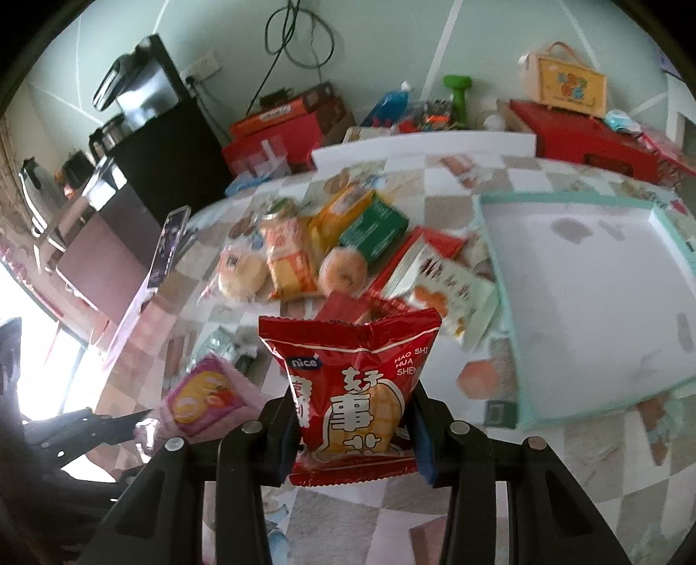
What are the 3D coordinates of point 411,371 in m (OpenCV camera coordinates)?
(0.022, 0.023, 0.094)

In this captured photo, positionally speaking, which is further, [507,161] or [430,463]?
[507,161]

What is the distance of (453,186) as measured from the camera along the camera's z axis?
0.309 meters

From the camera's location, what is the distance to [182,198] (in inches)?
21.10

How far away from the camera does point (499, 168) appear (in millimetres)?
304

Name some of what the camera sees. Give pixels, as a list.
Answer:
- mint-rimmed tray (495, 243)

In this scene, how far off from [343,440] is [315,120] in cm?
60.9

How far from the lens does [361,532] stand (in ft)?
0.428

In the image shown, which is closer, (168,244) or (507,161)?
(507,161)

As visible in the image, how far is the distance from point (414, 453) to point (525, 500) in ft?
0.155

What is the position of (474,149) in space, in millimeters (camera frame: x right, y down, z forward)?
(203, -261, 354)

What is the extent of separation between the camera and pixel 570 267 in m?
0.192

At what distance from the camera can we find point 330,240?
27.2 centimetres

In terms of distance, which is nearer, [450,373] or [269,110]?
[450,373]

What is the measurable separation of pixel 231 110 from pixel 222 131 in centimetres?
9.5

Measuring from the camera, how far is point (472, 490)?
0.171 ft

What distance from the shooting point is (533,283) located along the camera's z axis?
0.651 ft

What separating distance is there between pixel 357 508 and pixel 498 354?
0.150 m
